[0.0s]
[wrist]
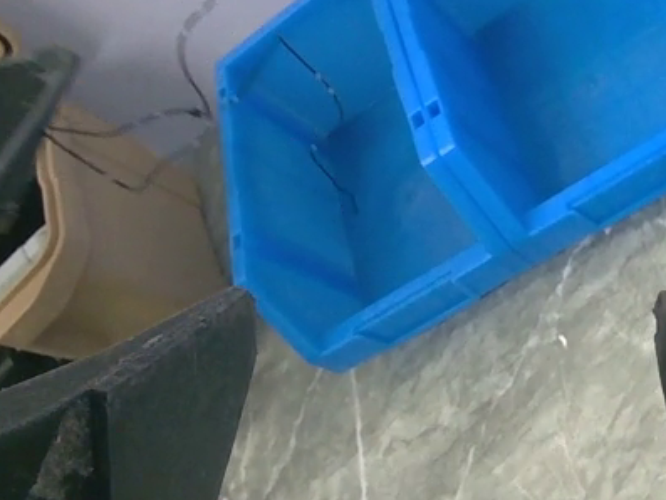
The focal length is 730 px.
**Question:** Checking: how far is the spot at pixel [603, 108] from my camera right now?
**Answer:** About 450 mm.

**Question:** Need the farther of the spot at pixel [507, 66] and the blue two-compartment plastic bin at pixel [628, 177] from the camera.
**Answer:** The spot at pixel [507, 66].

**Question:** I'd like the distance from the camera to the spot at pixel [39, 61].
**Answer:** About 354 mm.

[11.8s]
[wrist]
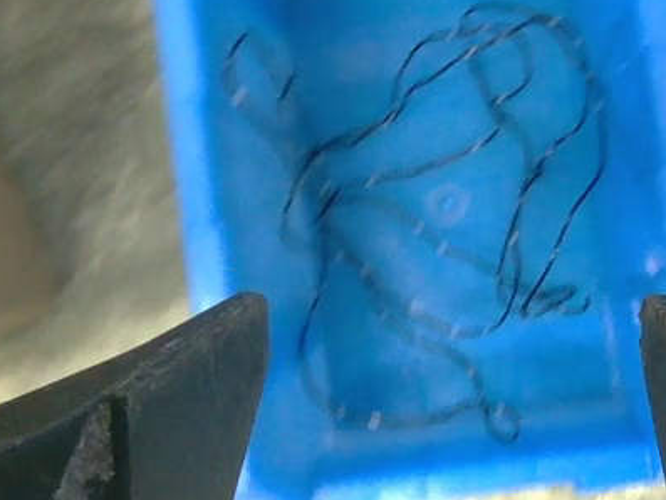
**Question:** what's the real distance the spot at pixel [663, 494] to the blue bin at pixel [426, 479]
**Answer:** About 121 mm.

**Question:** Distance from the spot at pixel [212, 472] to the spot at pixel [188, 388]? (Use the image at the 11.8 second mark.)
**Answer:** About 18 mm.

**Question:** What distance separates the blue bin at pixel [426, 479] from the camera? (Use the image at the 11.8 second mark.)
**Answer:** About 268 mm.

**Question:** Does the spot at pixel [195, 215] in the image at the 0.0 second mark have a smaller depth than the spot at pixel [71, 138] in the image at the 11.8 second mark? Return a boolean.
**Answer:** False

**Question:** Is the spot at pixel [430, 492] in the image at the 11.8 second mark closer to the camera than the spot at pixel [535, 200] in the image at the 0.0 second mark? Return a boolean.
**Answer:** True

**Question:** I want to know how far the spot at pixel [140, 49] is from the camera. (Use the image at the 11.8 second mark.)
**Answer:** About 340 mm.

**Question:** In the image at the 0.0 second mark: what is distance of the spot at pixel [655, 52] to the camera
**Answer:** About 438 mm.

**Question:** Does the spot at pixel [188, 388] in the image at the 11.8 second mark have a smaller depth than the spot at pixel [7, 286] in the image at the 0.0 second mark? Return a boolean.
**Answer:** True

